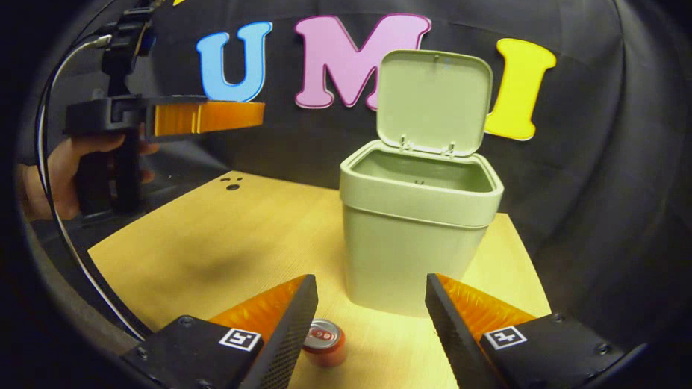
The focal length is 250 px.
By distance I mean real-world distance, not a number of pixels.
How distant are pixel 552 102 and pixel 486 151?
24.3 cm

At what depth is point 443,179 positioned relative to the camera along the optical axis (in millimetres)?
420

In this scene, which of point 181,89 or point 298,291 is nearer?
point 298,291

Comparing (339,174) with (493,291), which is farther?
(339,174)

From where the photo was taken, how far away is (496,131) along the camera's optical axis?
491 mm

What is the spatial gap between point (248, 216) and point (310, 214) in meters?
0.182

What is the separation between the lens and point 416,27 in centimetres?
39.8

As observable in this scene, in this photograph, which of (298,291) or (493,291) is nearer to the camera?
(298,291)

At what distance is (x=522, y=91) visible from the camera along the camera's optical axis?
401 millimetres

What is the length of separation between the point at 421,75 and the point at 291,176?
599 millimetres

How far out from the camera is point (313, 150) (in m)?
0.708

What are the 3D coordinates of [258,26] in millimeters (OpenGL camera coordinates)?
(-264, 519, -480)

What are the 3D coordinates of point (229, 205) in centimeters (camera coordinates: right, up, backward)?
(-36.6, -4.5, -69.3)

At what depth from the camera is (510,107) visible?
1.435 ft

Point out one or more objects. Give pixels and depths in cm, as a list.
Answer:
- pop can (325, 342): 21.8 cm
- worktop (220, 237): 54.7 cm

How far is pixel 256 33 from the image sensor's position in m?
0.493

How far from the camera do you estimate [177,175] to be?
0.777m

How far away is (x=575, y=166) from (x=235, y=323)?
2.643ft
